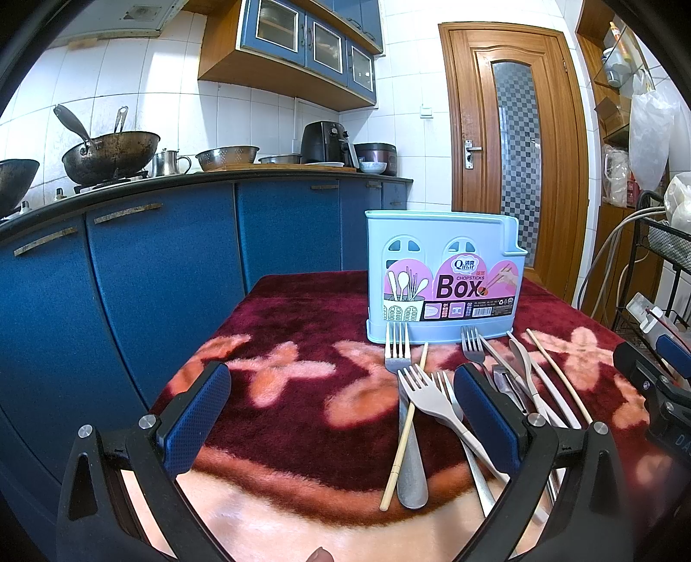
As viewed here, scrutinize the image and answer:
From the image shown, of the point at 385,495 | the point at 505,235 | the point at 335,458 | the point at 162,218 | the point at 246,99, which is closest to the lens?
the point at 385,495

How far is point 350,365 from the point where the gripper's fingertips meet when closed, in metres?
0.125

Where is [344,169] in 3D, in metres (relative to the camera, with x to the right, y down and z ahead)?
(0.000, -0.459, 0.960)

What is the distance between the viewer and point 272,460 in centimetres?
14.1

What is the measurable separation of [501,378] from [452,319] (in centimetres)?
9.3

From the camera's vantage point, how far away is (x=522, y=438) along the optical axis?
2.16 inches

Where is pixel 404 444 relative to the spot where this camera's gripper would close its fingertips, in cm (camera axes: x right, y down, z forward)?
(3.9, 6.8, 2.0)

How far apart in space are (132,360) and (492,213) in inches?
69.11

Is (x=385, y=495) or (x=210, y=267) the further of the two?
(x=210, y=267)

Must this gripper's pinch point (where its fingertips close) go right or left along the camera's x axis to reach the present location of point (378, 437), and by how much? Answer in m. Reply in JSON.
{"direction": "right", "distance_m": 0.024}

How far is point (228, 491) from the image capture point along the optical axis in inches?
4.46

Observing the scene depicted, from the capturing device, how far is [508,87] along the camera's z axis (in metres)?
1.015

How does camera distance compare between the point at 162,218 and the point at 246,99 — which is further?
the point at 246,99

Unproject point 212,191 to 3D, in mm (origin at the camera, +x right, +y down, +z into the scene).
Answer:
(-316, -230, 547)

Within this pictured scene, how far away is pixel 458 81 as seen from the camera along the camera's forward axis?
116.1cm

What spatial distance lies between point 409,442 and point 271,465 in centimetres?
9.2

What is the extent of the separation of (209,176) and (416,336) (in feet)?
1.794

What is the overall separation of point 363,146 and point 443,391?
4.899 ft

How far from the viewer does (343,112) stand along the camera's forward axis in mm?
1628

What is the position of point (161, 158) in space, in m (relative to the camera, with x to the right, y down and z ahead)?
(-0.663, -0.470, 0.705)

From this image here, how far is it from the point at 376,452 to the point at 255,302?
0.320 m

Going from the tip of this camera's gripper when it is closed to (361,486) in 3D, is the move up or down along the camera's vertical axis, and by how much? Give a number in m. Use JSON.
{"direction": "down", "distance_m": 0.081}

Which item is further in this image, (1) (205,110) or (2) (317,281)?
(1) (205,110)

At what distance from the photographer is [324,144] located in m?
1.157

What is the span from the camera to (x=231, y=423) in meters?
0.168

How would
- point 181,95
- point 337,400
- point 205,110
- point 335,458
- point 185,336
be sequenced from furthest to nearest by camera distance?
point 205,110 > point 181,95 > point 185,336 > point 337,400 > point 335,458

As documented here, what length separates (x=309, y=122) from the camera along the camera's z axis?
56.49 inches
